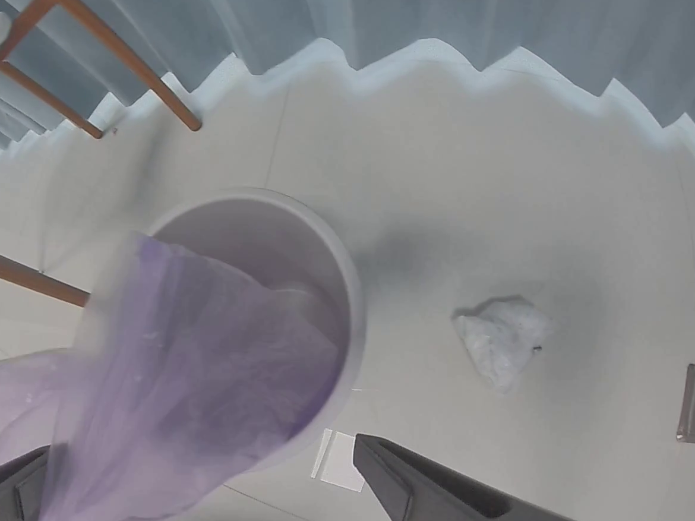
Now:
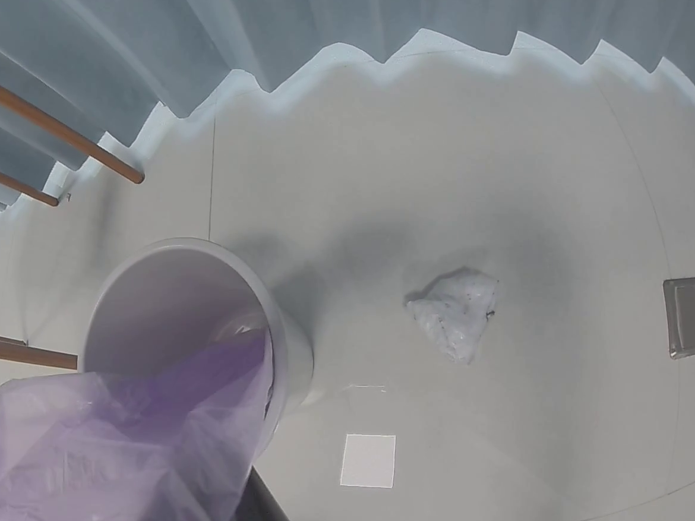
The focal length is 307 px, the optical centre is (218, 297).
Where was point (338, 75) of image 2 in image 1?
[428, 71]
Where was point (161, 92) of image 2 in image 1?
[241, 43]
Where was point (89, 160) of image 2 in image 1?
[147, 97]
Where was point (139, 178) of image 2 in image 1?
[197, 126]
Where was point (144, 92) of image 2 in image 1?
[219, 39]
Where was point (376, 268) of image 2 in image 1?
[432, 275]
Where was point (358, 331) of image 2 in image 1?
[400, 334]
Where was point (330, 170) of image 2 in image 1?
[404, 163]
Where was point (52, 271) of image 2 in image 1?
[82, 205]
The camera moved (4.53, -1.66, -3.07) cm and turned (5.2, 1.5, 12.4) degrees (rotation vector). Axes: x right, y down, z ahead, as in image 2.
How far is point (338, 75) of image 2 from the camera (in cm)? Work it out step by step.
Same point in image 1: (428, 71)
Lens distortion: too large to triangulate
Depth ≈ 47.9 cm
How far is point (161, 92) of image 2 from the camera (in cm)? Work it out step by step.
Same point in image 1: (241, 43)
Lens distortion: too large to triangulate
Depth ≈ 52.1 cm
